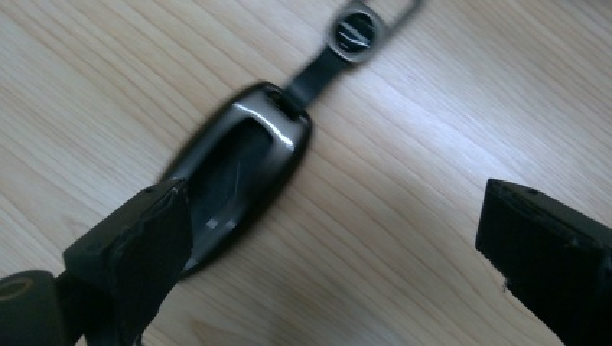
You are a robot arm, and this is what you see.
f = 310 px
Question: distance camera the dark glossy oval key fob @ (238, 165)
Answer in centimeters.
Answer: 11.9 centimeters

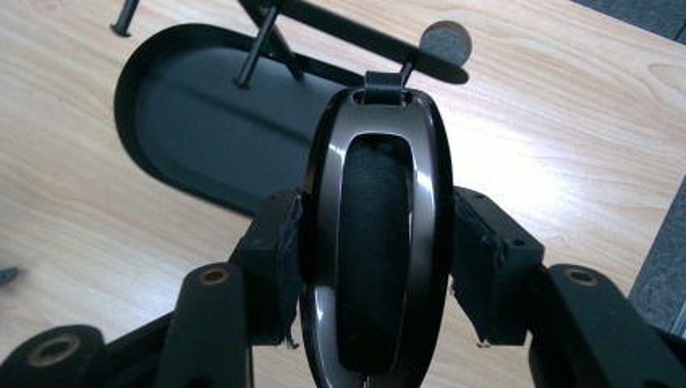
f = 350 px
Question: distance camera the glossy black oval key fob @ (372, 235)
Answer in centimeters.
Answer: 9.3 centimeters

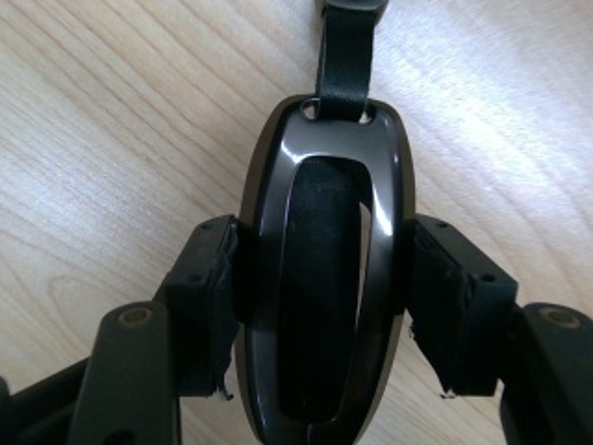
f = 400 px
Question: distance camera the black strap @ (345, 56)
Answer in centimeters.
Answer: 8.4 centimeters

